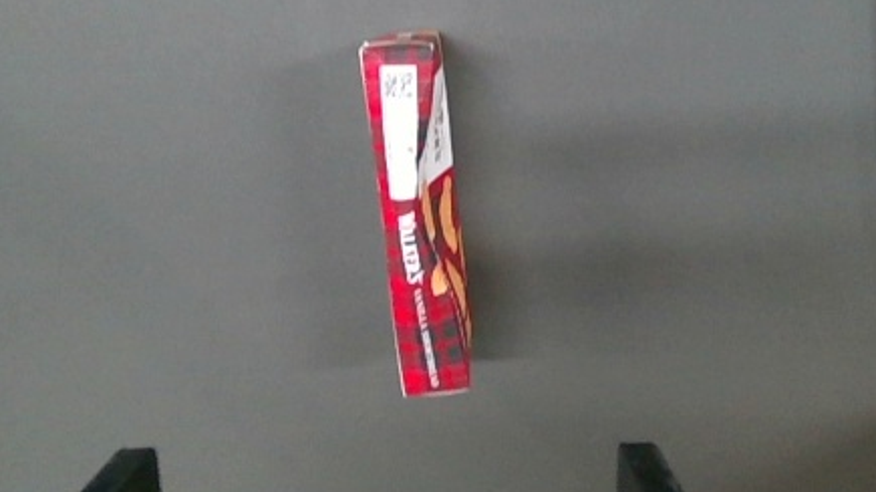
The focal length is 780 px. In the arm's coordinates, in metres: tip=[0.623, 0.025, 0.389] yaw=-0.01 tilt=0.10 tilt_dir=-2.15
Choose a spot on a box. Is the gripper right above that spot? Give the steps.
Box: pixel (419, 220)
Where the gripper would land: (446, 148)
Offset right in the picture ≈ -0.013 m
Offset up in the picture ≈ -0.028 m
Picture right, in the arm's axes = (cos(yaw), sin(yaw)) = (cos(-0.01), sin(-0.01)) = (1.000, -0.010)
Picture up, in the arm's axes = (-sin(yaw), cos(yaw)) = (0.010, 1.000)
Move = offset right × picture right + offset up × picture up = -0.013 × (1.000, -0.010) + (-0.028) × (0.010, 1.000) = (-0.013, -0.028) m
Goal = tip + move = (0.623, 0.025) + (-0.013, -0.028) = (0.610, -0.003) m
Distance to move = √((-0.013)² + (-0.028)²) = 0.031 m
Lined up (within 0.02 m)? 0.031 ≥ 0.02, so no
